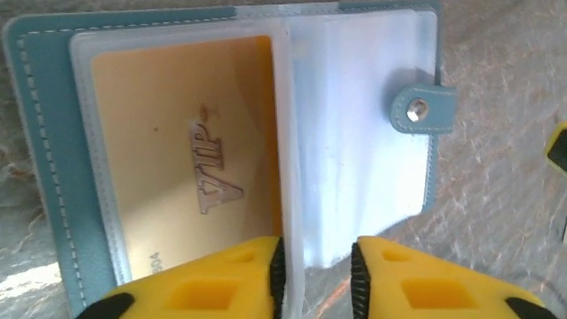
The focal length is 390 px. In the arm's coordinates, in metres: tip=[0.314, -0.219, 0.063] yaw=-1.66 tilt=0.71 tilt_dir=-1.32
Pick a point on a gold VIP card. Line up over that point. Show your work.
Gold VIP card: pixel (179, 158)
Spot straight below the gripper: (237, 195)
Gap right in the picture ≈ -0.016 m
Gap up in the picture ≈ 0.016 m
Picture right, in the arm's axes = (cos(yaw), sin(yaw)) = (cos(-1.66), sin(-1.66)) = (-0.089, -0.996)
Picture up, in the arm's axes = (-sin(yaw), cos(yaw)) = (0.996, -0.089)
Move = gap right × picture right + gap up × picture up = -0.016 × (-0.089, -0.996) + 0.016 × (0.996, -0.089) = (0.017, 0.015) m
New position = tip + move = (0.314, -0.219) + (0.017, 0.015) = (0.331, -0.204) m
Distance to move = √(0.017² + 0.015²) = 0.023 m
Lined up already (within 0.02 m)? 0.023 ≥ 0.02, so no
